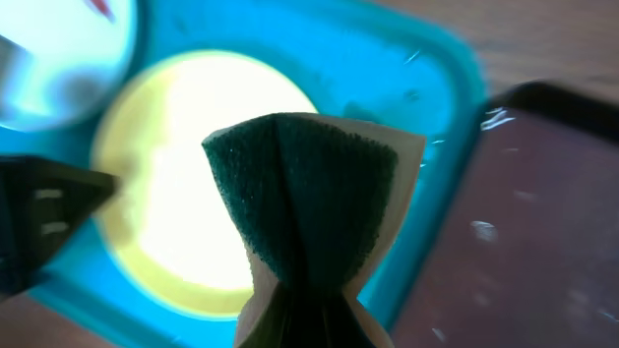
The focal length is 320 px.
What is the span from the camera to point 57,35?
0.265m

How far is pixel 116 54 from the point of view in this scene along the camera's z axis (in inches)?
10.16

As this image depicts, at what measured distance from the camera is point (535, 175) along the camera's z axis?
8.20 inches

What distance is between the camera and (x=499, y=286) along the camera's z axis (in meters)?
0.216

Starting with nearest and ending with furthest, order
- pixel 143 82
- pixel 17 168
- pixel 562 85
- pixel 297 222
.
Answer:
pixel 297 222 → pixel 17 168 → pixel 562 85 → pixel 143 82

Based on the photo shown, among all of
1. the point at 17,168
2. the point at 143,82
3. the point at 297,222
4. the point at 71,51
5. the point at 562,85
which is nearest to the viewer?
the point at 297,222

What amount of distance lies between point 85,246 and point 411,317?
0.277m

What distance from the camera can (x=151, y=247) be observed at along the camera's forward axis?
25.9 centimetres

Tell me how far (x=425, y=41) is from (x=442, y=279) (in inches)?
6.46

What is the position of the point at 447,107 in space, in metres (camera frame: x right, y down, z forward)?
(0.093, -0.045, 0.216)

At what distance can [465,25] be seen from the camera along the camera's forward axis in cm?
21.4

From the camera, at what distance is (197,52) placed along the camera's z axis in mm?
248

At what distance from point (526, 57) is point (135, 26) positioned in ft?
0.955

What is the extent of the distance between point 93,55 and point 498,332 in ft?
1.229

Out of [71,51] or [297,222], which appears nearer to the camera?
[297,222]

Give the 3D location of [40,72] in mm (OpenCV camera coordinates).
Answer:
(-232, -88, 271)

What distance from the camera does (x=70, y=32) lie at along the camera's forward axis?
0.263 m

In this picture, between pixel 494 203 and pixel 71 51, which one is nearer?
pixel 494 203

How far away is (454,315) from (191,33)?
11.25 inches

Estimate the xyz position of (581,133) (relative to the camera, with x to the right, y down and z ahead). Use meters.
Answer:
(0.172, -0.026, 0.202)

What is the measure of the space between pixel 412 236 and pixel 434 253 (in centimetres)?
1.9

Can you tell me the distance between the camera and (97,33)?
0.258 metres

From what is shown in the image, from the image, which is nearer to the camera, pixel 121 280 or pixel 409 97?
pixel 409 97
